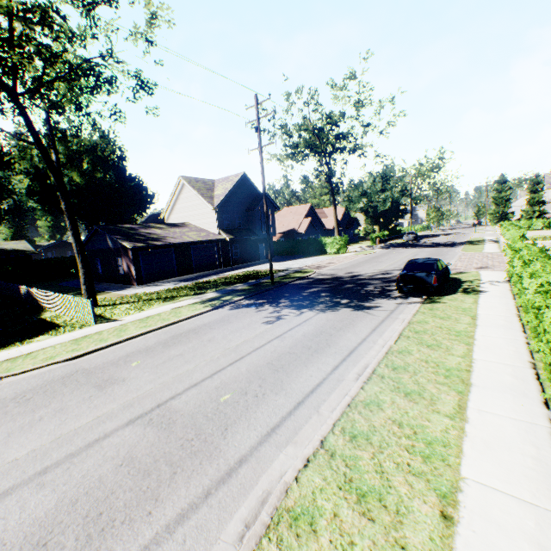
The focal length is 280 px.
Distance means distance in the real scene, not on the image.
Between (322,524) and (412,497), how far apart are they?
1.26 m

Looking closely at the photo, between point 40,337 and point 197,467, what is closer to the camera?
point 197,467

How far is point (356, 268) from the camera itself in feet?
77.2

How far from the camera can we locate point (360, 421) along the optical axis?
16.6 ft

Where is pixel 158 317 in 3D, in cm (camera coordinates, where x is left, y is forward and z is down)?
(563, 1330, 202)

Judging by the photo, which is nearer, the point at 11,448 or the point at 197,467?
the point at 197,467

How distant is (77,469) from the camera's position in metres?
4.65

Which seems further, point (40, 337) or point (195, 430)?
point (40, 337)

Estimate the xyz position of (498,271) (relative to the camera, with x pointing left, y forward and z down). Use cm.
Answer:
(-1367, 1692, -24)

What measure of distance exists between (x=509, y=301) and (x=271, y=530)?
1238cm

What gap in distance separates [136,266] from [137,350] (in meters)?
16.9

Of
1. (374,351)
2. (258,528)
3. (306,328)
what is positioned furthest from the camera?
(306,328)

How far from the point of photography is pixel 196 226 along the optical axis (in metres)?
33.2

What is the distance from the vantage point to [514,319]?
920 cm

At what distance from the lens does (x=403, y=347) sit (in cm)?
789

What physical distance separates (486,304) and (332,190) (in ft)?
91.3

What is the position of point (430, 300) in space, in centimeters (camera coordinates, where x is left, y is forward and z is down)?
(-679, 1210, 112)

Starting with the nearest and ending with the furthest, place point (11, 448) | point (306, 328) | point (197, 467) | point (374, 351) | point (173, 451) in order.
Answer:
point (197, 467), point (173, 451), point (11, 448), point (374, 351), point (306, 328)

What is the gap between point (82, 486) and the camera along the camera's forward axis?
4.30 meters

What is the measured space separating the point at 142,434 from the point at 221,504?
2418 mm

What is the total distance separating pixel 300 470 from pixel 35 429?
5.69 metres

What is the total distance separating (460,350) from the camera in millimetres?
7398

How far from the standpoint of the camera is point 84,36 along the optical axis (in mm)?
13695
